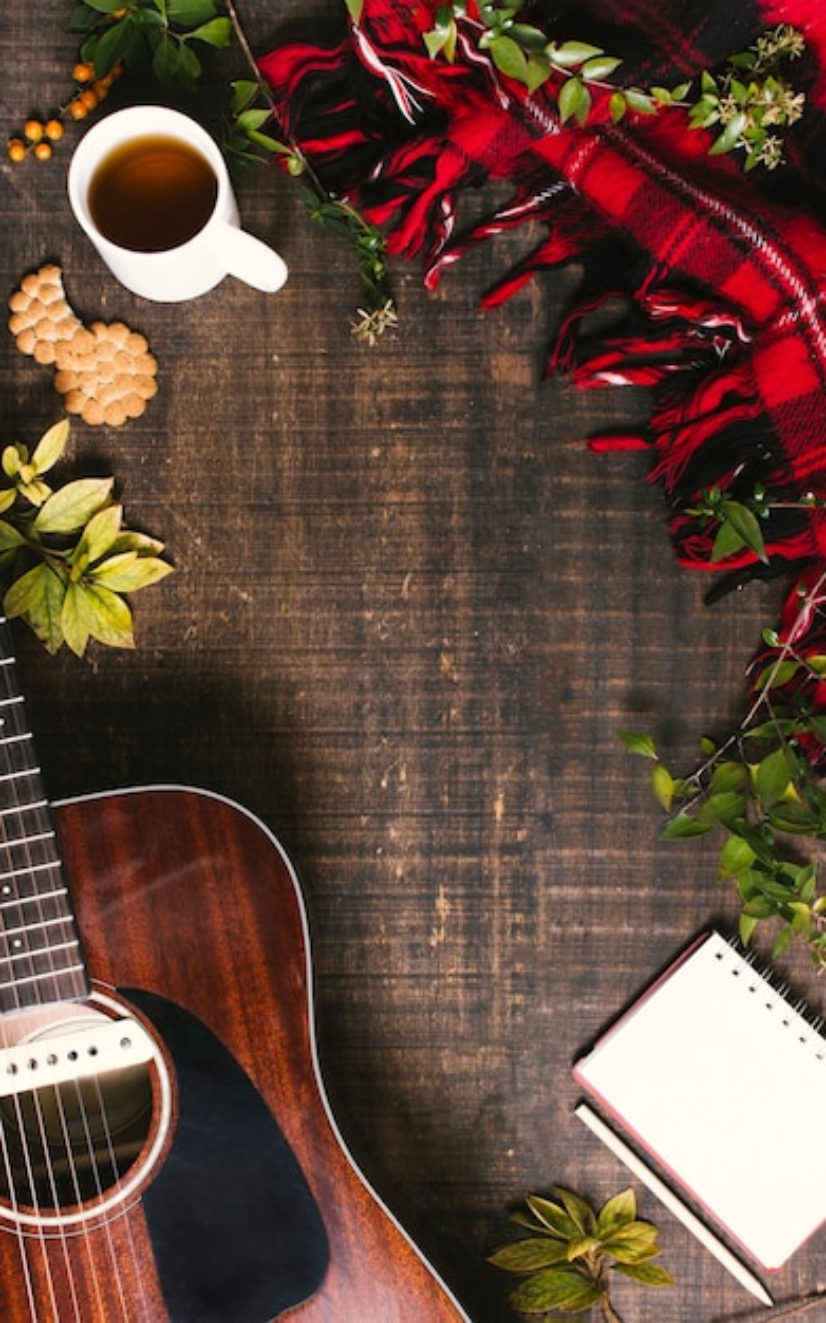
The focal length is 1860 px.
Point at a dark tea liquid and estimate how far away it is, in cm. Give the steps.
Position in the image: (153, 193)
Opposite edges: (91, 214), (214, 174)
Size in the image = sqrt((214 - 91)**2 + (214 - 174)**2) = 129 px
Real size ~ 6.8 cm
Depth = focal length * real size / size in the image = 1860 * 6.8 / 129 = 98.0 cm
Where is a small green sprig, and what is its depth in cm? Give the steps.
Position in the image: (753, 100)
Opposite edges: (729, 151), (786, 24)
Size in the image = sqrt((786 - 729)**2 + (151 - 24)**2) = 139 px
Real size ~ 7.4 cm
Depth = focal length * real size / size in the image = 1860 * 7.4 / 139 = 99.0 cm
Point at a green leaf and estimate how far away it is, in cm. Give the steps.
Position in the image: (556, 1292)
Opposite edges: (512, 1296), (601, 1288)
Size in the image = sqrt((601 - 512)**2 + (1296 - 1288)**2) = 89 px
Real size ~ 5.0 cm
Depth = focal length * real size / size in the image = 1860 * 5.0 / 89 = 104.5 cm
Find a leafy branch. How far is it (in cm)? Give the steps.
Position in the image: (579, 1254)
Opposite edges: (491, 1262), (655, 1241)
Size in the image = sqrt((655 - 491)**2 + (1262 - 1241)**2) = 165 px
Real size ~ 9.3 cm
Depth = focal length * real size / size in the image = 1860 * 9.3 / 165 = 104.8 cm
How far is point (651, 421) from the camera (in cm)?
104.0
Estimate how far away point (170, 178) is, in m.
0.98
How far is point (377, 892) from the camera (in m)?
1.04
